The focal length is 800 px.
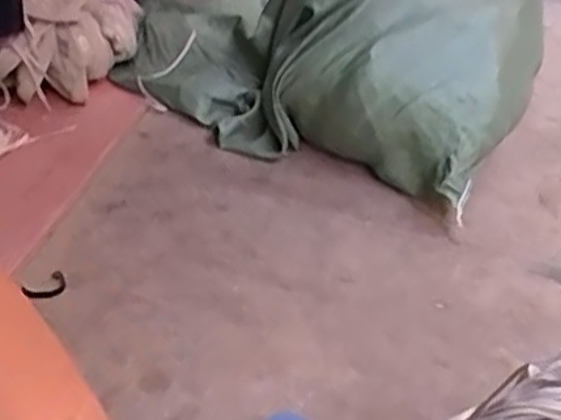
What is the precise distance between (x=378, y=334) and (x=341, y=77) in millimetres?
539

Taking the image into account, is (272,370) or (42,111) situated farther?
(42,111)

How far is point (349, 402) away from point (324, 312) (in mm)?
214

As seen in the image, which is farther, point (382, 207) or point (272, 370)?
point (382, 207)

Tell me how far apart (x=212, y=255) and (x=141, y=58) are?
77.5 cm

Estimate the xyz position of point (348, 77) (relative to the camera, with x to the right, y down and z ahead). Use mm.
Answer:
(127, -247, 1483)

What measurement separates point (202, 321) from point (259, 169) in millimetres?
482

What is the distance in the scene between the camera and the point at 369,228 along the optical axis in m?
1.429

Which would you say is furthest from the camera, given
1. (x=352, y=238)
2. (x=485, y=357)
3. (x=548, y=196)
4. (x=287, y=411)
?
(x=548, y=196)

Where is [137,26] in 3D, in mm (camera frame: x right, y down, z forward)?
(-340, -437, 1904)

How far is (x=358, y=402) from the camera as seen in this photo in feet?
3.247

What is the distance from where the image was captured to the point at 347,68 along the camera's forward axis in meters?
1.469

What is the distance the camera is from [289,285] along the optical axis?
3.970 ft

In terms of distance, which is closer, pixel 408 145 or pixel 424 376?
pixel 424 376

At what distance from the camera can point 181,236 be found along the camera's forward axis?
1354 mm

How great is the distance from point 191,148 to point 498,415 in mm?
1118

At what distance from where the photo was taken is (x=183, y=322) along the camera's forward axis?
42.10 inches

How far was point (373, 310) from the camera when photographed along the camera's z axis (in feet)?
3.918

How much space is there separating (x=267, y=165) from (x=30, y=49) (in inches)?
22.92

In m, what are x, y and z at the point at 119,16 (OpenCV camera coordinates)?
(-0.375, -0.451, 1.859)

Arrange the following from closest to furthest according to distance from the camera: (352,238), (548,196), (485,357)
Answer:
1. (485,357)
2. (352,238)
3. (548,196)

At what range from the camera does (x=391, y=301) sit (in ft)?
4.106

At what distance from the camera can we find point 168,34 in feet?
6.390
